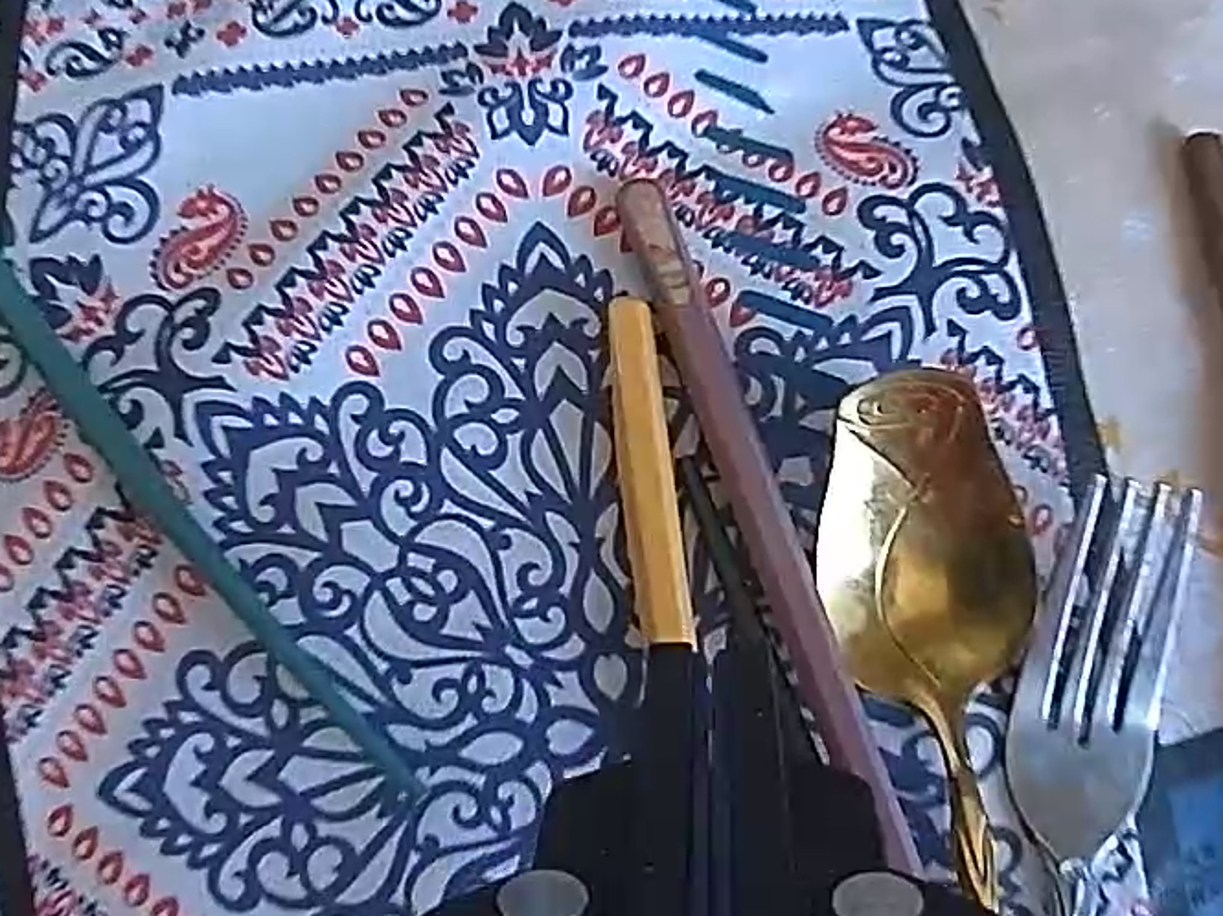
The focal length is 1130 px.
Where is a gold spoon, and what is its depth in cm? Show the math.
Pixel: (920, 539)
Edge pixels: (852, 673), (1036, 606)
Size in the image = sqrt((1036 - 852)^2 + (673 - 606)^2) = 196 px
True size ≈ 2.9 cm
Depth = focal length * true size / size in the image = 1130 * 2.9 / 196 = 16.7 cm
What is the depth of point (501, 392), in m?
0.162
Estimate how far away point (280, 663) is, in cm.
14.1
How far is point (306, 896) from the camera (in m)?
0.136
